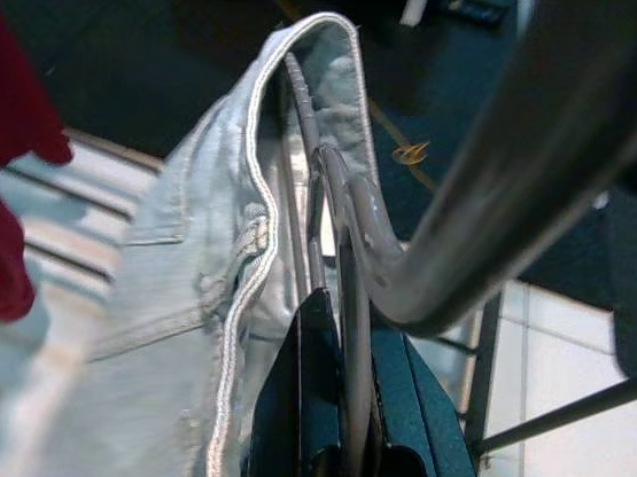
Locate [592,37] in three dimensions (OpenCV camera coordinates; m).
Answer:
(0.026, -0.019, 0.045)

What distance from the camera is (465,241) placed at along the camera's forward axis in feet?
0.195

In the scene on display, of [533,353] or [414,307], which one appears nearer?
[414,307]

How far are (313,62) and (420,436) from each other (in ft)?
0.425

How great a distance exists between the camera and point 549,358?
779mm

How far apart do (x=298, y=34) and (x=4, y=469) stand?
0.746 metres

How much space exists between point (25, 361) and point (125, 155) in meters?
0.400

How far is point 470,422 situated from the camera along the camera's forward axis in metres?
0.709

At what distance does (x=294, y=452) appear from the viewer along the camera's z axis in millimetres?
64

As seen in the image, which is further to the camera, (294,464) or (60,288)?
(60,288)

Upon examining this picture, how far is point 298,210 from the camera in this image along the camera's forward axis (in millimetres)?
133

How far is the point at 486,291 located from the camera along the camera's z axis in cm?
6.5

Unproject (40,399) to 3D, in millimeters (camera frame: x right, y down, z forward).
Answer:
(-410, 238, 653)

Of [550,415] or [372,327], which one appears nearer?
[372,327]

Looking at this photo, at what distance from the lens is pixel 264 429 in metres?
0.068

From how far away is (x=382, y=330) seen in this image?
8.1cm

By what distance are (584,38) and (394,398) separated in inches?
2.10

